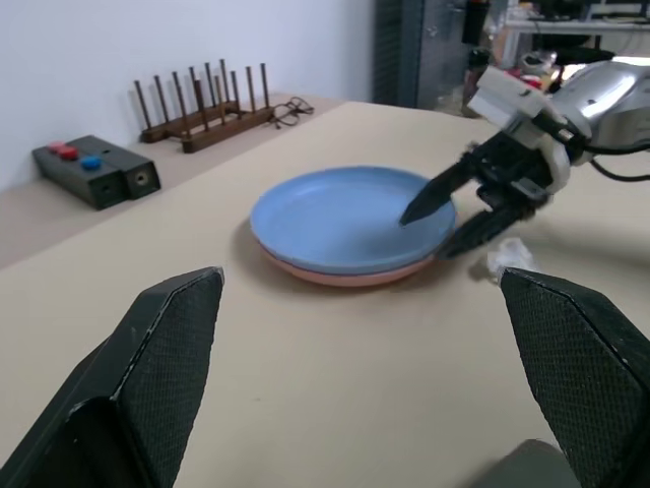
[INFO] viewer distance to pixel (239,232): 15.9 inches
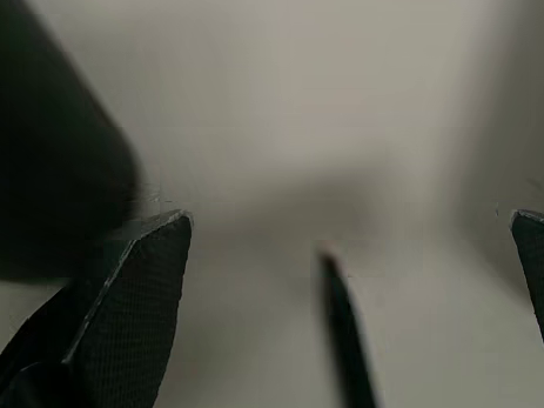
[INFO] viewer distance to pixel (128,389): 2.8 inches
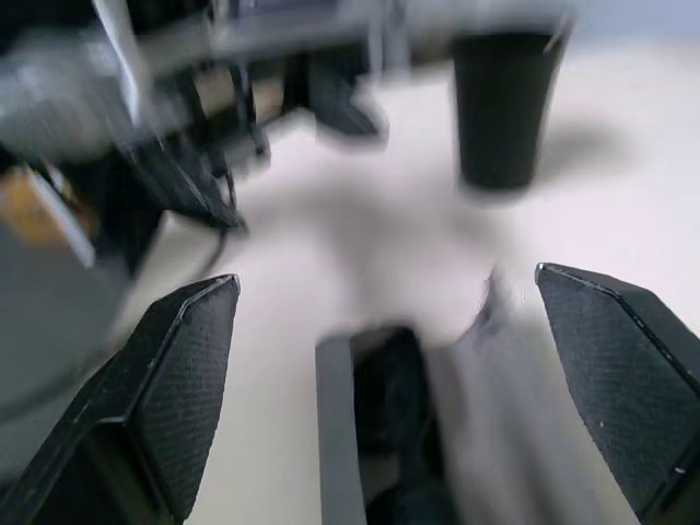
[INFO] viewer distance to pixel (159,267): 14.2 inches
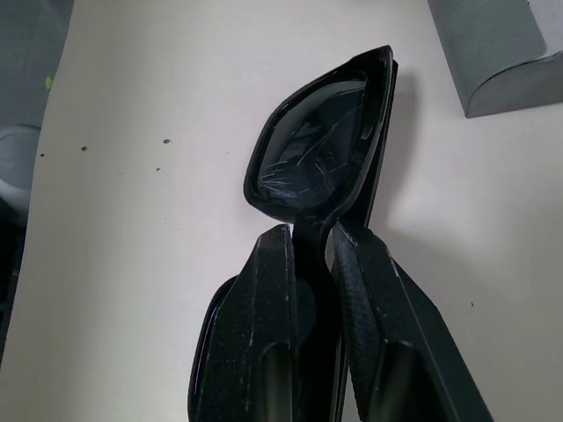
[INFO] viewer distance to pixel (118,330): 4.9 inches
